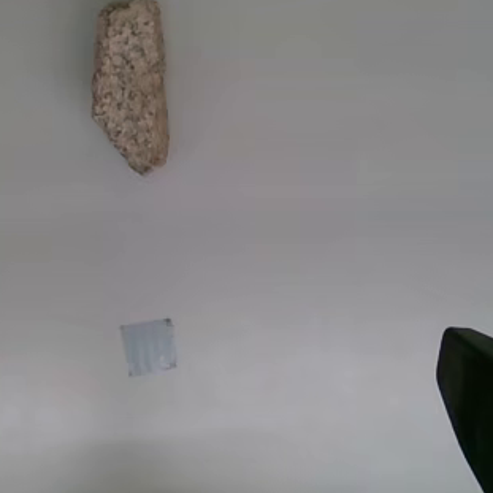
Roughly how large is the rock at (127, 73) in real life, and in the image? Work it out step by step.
True size ≈ 6.3 cm
Edge pixels: (124, 4), (132, 167)
Size in pixels = √((132 − 124)² + (167 − 4)²) = 163 px
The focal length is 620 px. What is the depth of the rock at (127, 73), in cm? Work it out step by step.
Depth = focal length × true size / size in pixels = 620 × 6.3 / 163 = 24.0 cm
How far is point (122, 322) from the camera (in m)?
0.287
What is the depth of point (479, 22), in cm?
27.7
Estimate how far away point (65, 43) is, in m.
0.263
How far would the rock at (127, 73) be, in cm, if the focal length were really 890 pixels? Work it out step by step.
Depth = focal length × true size / size in pixels = 890 × 6.3 / 163 = 34.4 cm
